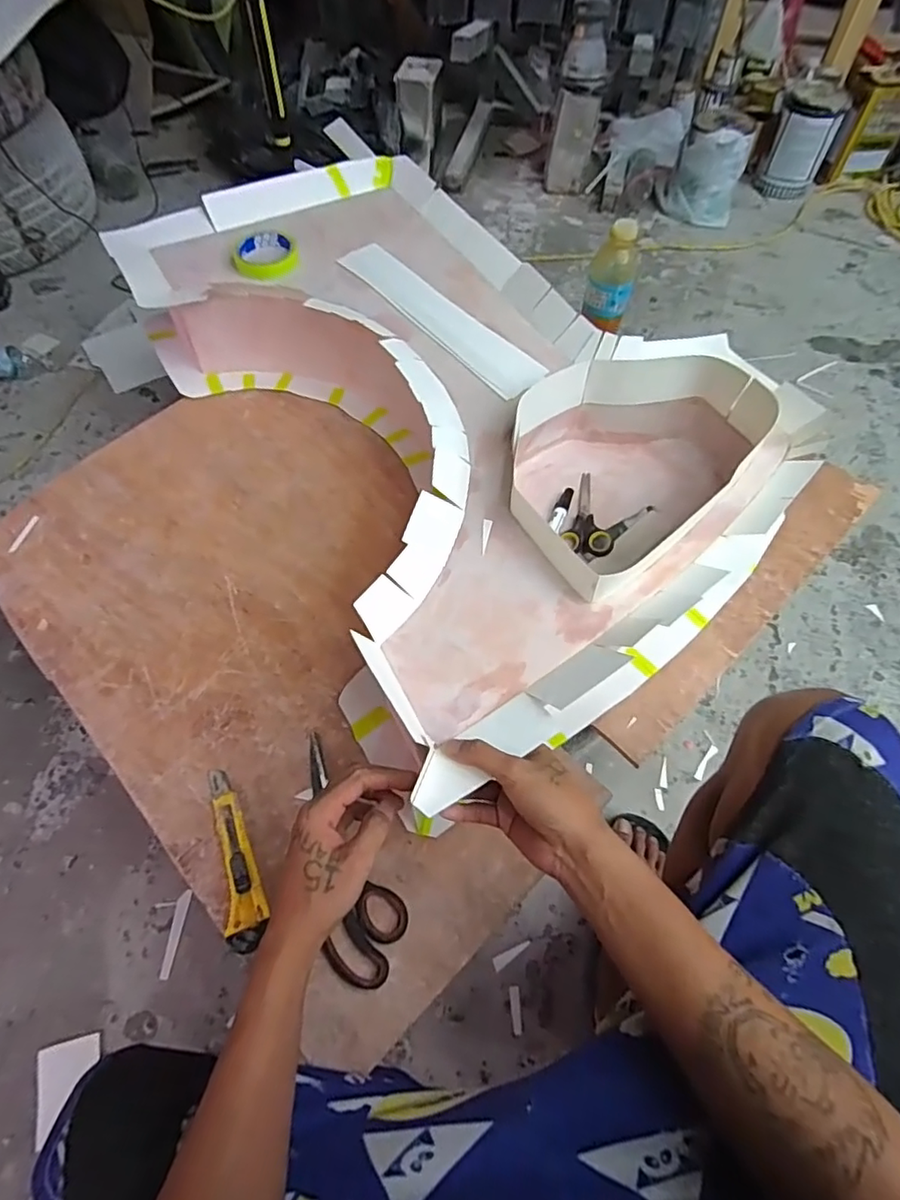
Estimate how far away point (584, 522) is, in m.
0.688
